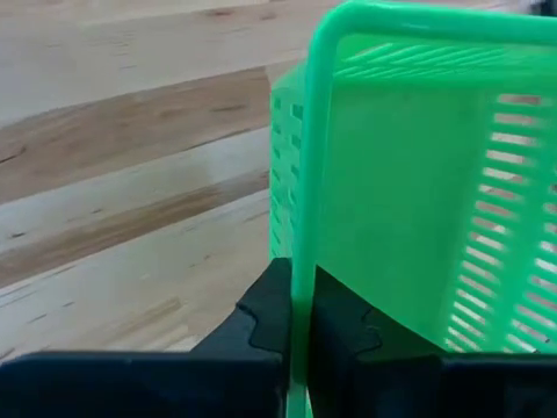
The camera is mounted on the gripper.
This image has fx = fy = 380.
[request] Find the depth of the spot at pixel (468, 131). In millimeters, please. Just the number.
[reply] 182
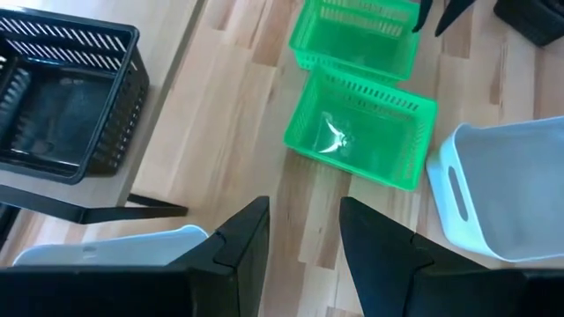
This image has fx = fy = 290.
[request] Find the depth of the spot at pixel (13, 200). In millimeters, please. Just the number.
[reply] 188
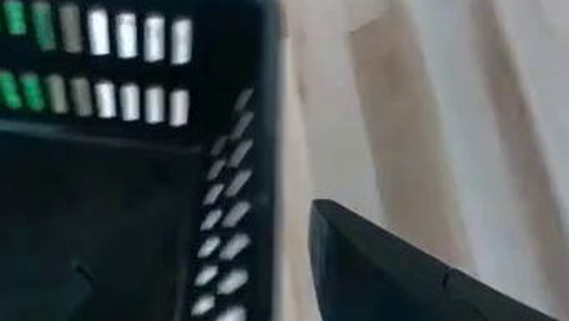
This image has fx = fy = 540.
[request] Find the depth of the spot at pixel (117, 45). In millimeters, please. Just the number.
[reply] 146
